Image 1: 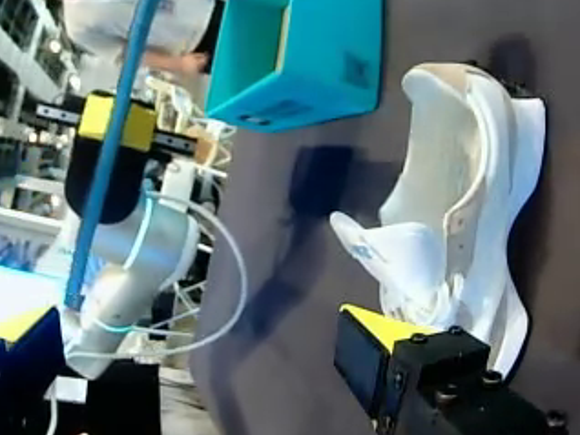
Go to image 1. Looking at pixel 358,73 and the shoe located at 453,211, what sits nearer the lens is the shoe located at 453,211.
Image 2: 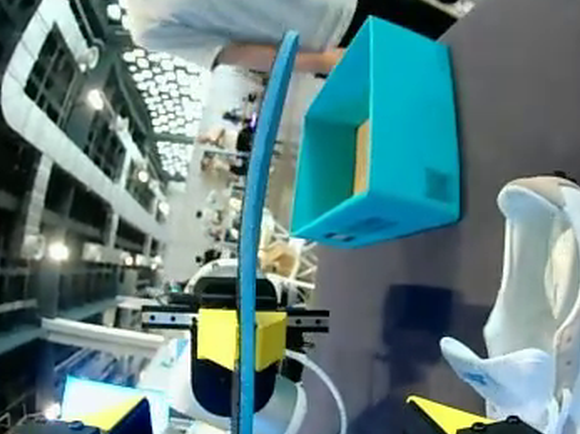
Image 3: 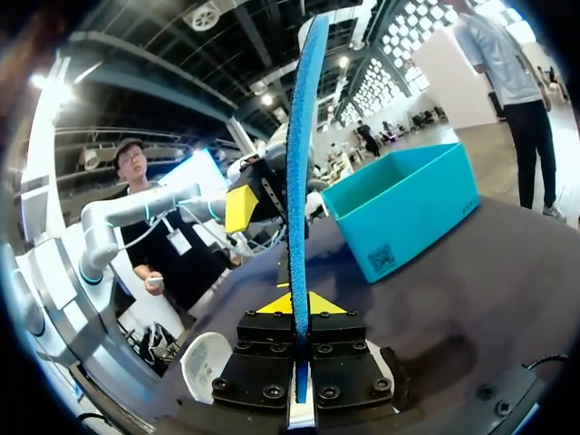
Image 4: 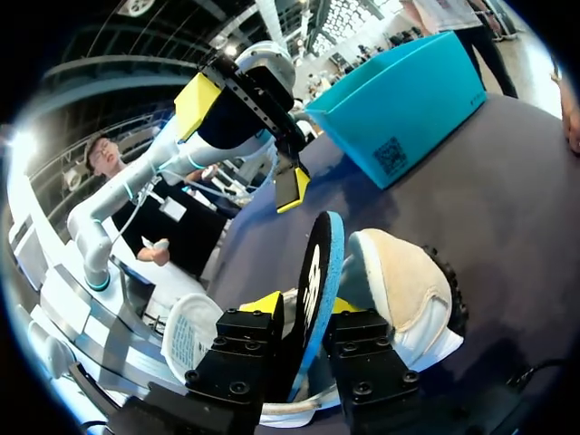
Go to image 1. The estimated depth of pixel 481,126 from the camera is 9.0 inches.
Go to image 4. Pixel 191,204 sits 33.2 inches from the camera.
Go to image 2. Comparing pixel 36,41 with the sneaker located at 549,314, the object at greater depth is pixel 36,41.
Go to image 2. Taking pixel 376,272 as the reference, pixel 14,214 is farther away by 162.2 inches.
